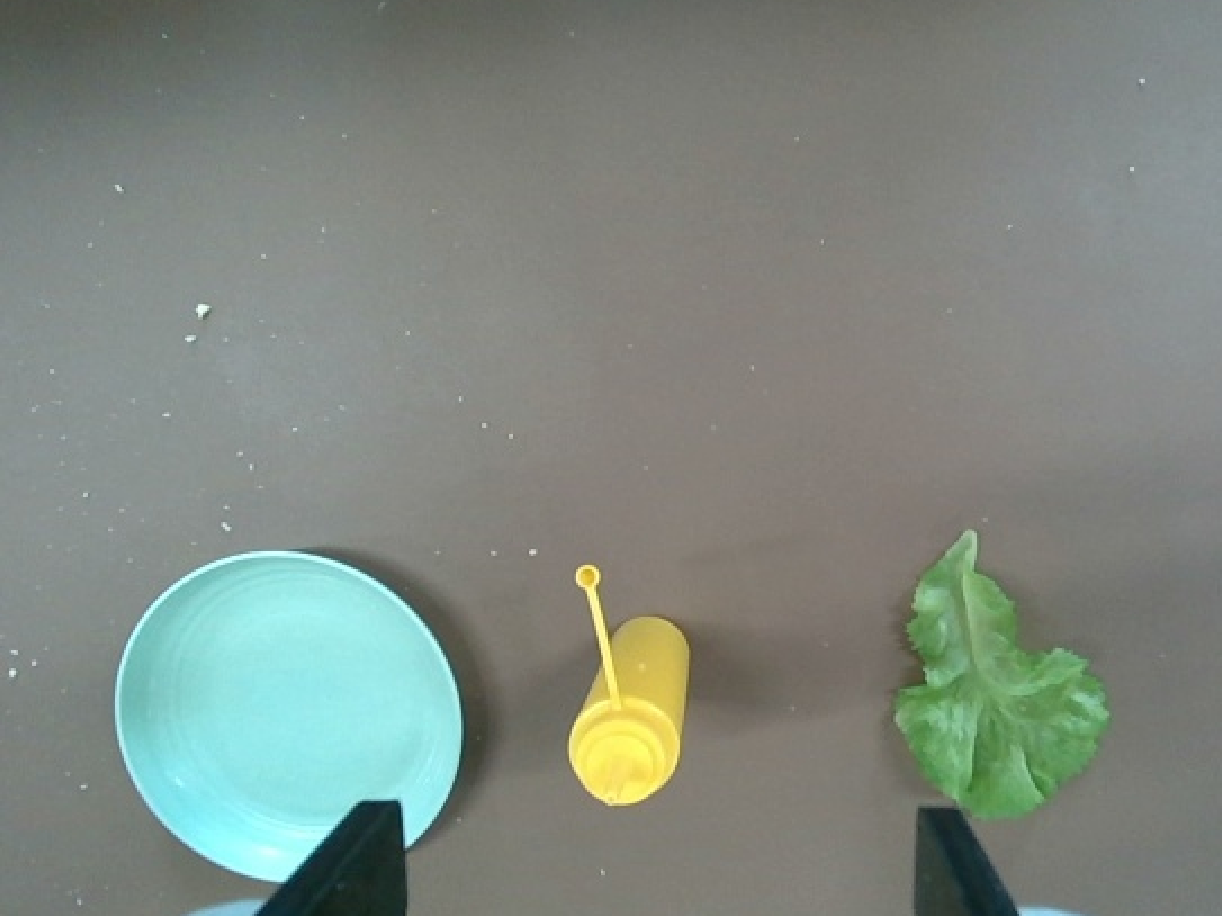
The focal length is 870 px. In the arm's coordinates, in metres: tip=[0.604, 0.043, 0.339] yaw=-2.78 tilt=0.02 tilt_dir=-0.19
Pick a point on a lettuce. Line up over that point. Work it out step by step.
Lettuce: at (989, 696)
Where the gripper would land: (713, 552)
Error right in the image ≈ 0.158 m
Error up in the image ≈ -0.083 m
Image right, in the arm's axes = (cos(yaw), sin(yaw)) = (cos(-2.78), sin(-2.78)) = (-0.935, -0.354)
Image up, in the arm's axes = (-sin(yaw), cos(yaw)) = (0.354, -0.935)
Move = error right × image right + error up × image up = 0.158 × (-0.935, -0.354) + (-0.083) × (0.354, -0.935) = (-0.177, 0.022) m
Target = tip + move = (0.604, 0.043) + (-0.177, 0.022) = (0.427, 0.065) m
Distance to move = √((-0.177)² + 0.022²) = 0.178 m
Lined up already (within 0.02 m)? 0.178 ≥ 0.02, so no
